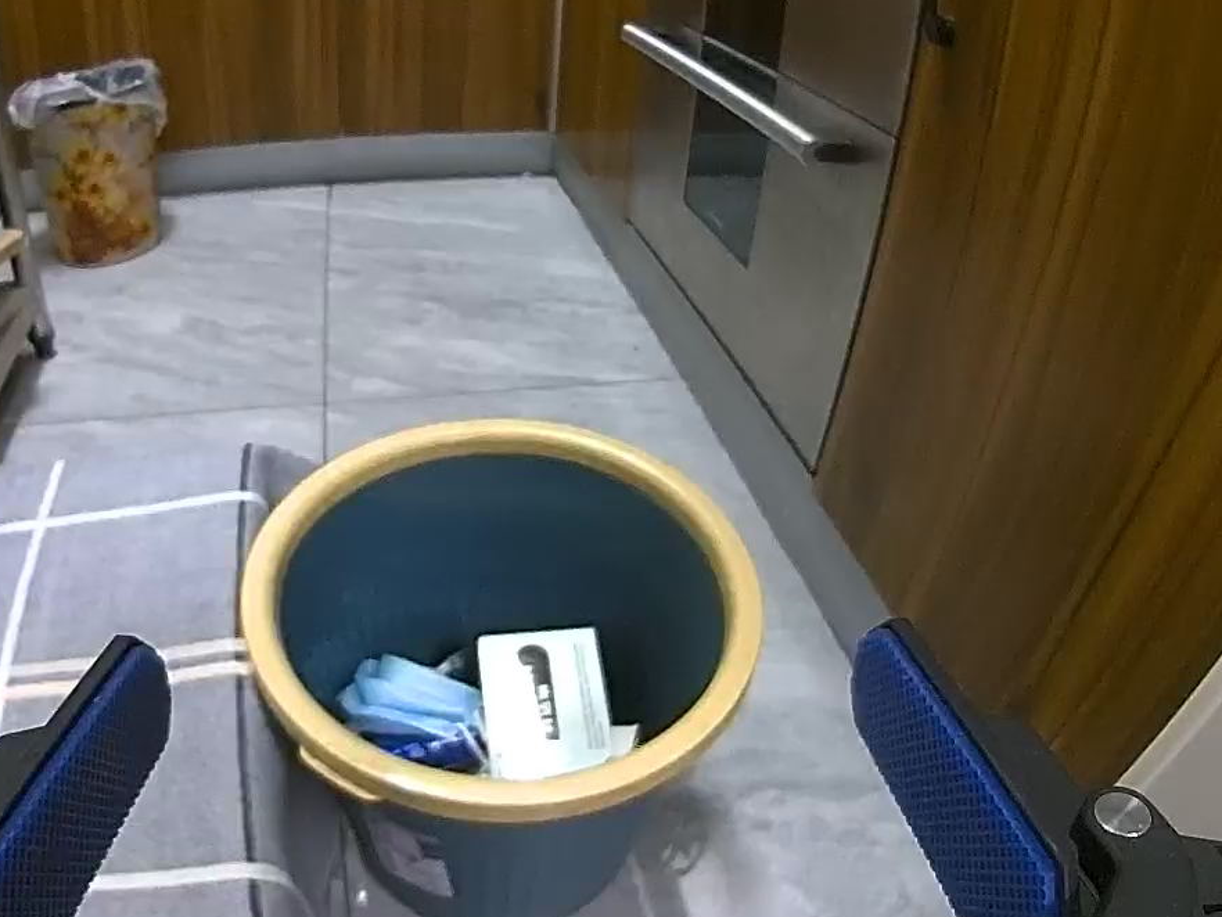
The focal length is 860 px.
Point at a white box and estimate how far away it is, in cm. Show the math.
Pixel: (547, 714)
Edges: (484, 711), (605, 697)
Apparent span = √((605 − 484)² + (711 − 697)²) = 122 px
Real span ≈ 7.0 cm
Depth = focal length × real span ÷ apparent span = 860 × 7.0 ÷ 122 = 49.3 cm
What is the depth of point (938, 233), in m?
0.524
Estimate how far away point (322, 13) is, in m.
1.389
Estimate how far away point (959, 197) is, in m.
0.496
